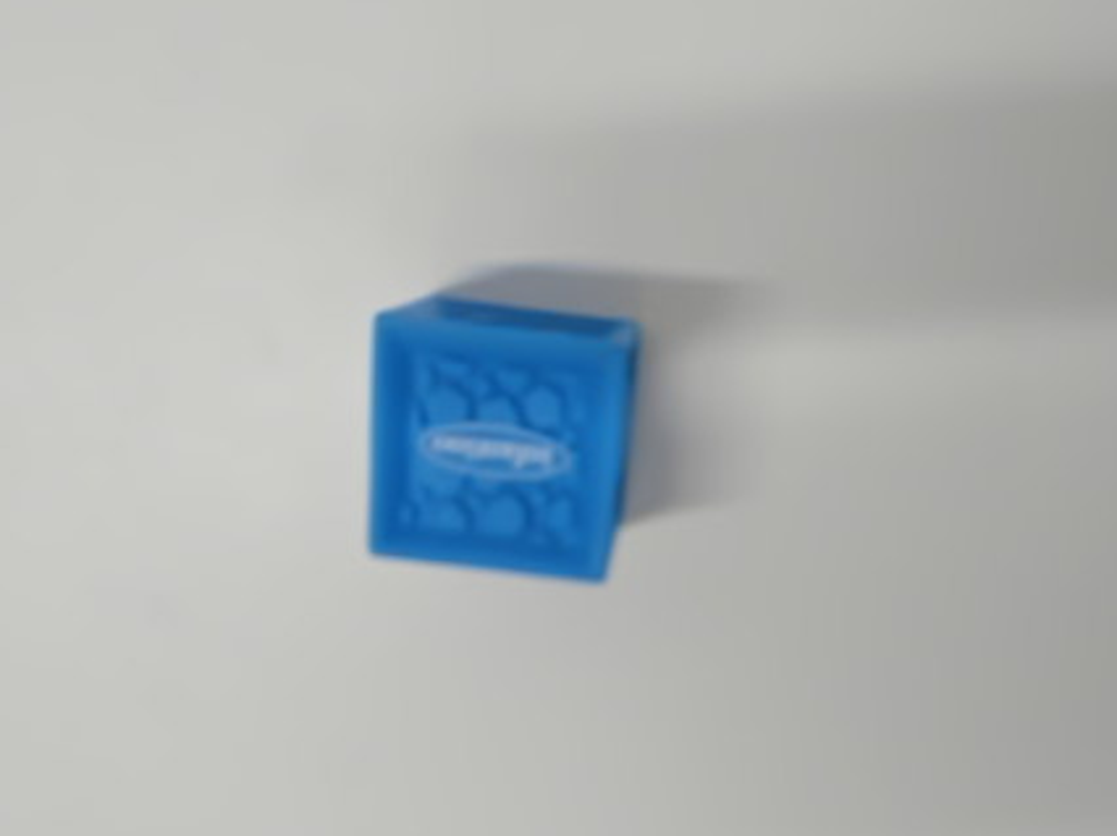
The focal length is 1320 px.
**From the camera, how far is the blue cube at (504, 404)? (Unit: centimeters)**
The camera is 29 centimeters from the blue cube at (504, 404).

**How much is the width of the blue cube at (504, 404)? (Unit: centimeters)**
About 6 centimeters across.

